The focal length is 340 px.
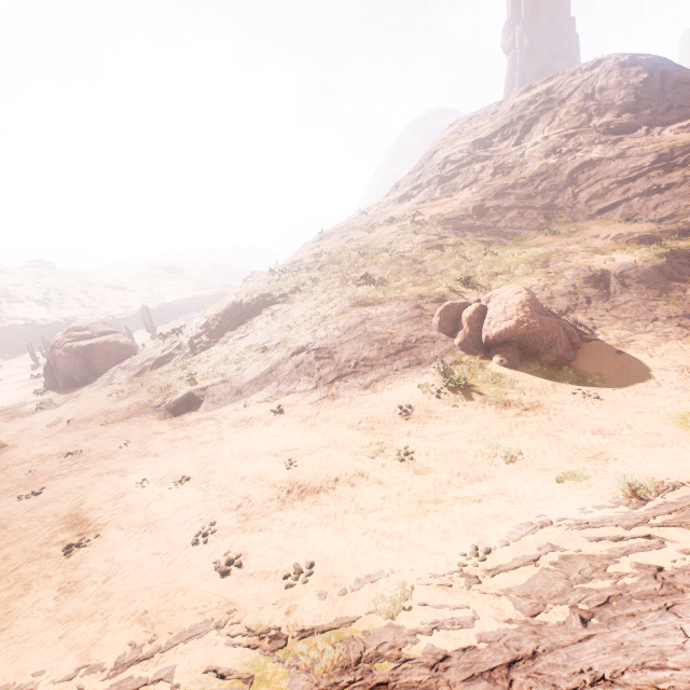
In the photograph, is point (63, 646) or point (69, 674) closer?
point (69, 674)

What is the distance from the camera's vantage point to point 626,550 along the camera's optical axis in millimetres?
5031

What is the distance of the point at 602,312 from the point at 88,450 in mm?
23309

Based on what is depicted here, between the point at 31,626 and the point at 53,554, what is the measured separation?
8.74 ft

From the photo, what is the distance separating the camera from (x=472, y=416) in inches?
467

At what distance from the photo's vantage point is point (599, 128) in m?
32.0

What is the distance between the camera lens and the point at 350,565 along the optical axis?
6.57 meters

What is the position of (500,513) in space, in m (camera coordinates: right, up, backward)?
(3.32, -3.59, -7.34)

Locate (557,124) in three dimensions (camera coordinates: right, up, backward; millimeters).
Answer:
(21621, 22387, -35031)

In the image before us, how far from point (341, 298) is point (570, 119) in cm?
3393

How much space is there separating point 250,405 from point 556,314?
1472cm

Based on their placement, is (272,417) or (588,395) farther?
(272,417)

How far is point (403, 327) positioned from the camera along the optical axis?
1666cm

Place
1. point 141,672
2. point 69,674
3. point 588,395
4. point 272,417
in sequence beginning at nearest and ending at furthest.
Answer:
point 141,672 → point 69,674 → point 588,395 → point 272,417

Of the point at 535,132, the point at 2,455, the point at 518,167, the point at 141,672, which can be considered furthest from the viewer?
the point at 535,132

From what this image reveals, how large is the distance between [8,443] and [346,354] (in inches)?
685

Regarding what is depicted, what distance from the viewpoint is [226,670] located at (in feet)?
15.0

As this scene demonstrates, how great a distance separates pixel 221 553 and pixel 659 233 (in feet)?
90.5

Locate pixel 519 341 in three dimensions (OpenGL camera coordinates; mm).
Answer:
(6987, 151, -13844)

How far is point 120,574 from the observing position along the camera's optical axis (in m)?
7.90

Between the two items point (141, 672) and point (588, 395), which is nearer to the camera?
point (141, 672)

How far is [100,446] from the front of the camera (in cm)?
1484

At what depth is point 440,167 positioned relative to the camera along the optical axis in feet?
127
